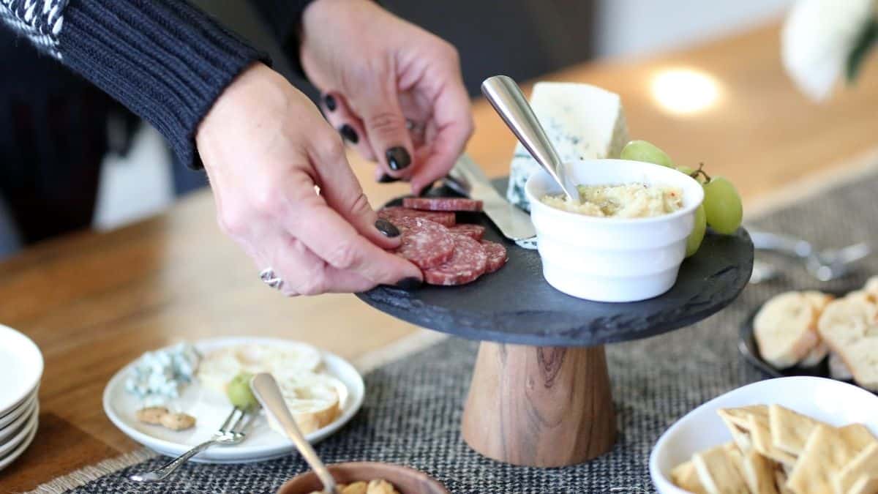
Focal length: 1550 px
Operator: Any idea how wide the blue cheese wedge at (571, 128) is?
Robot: About 6.1 cm
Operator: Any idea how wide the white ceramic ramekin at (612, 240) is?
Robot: About 8.9 cm
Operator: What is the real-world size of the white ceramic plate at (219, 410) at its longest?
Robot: About 16.2 cm
